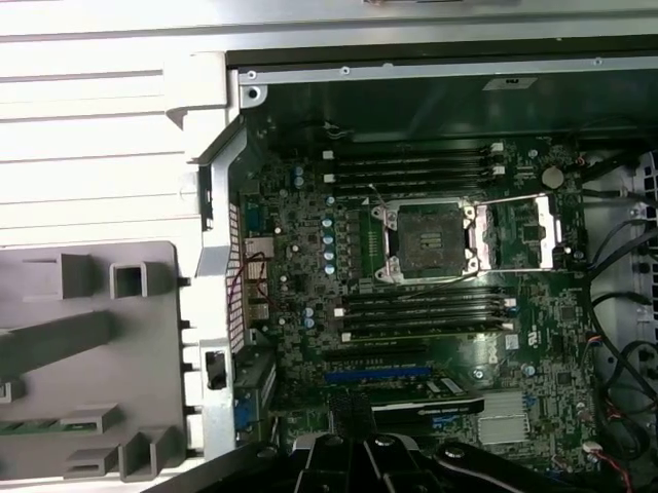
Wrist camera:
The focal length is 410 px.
Could you work out the distance between pixel (x=180, y=290) and pixel (x=25, y=131)? In inches, please. Number only.
=> 8.3
Compute the depth of pixel (x=19, y=99) in camera coordinates. In inches, please. Number only.
=> 15.0
depth from camera for pixel (x=561, y=86)
In inches, please. Number only.
=> 9.8
How far would I have to move to get from pixel (x=440, y=441) to pixel (x=19, y=99) in a straight line? In inches, please. Number only.
=> 19.8
Less than 7 inches between the lens and pixel (x=512, y=152)? (yes/no)
=> no
Give the depth of pixel (x=440, y=441) relative to the camera. In inches, please. Number only.
=> 14.2
What's the distance to pixel (x=649, y=342) from the camera position? In inches, please. Number only.
=> 14.3
